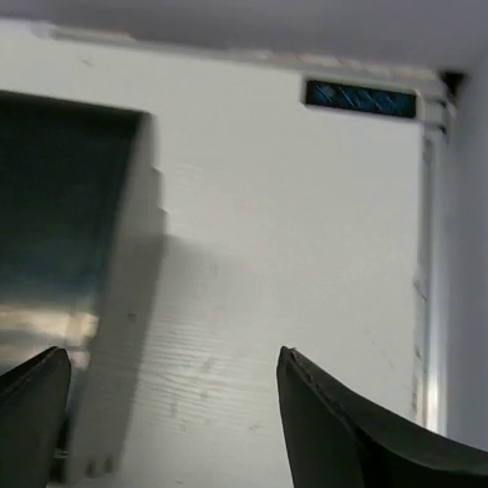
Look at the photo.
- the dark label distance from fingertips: 40.2 cm
